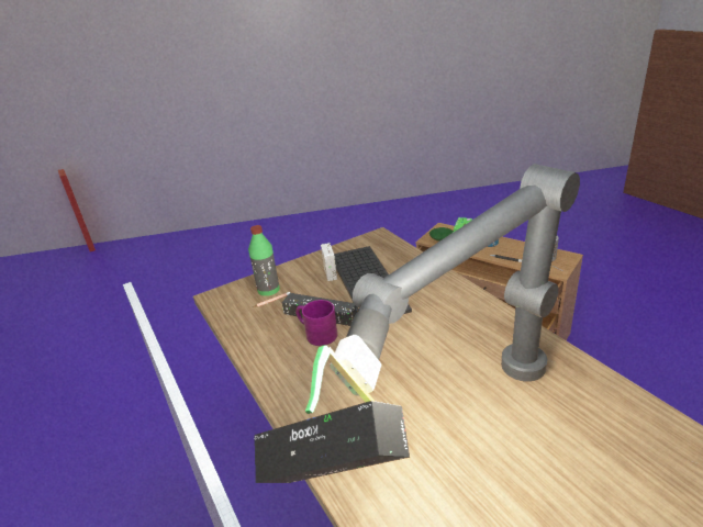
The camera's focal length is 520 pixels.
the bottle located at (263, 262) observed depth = 1401 mm
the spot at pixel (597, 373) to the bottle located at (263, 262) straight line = 848 mm
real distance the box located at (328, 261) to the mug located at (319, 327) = 288 mm
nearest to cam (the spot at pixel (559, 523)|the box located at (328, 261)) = the spot at pixel (559, 523)
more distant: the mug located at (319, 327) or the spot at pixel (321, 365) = the mug located at (319, 327)
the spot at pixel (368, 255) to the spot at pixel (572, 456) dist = 814 mm
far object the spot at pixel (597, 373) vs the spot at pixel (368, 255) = the spot at pixel (368, 255)
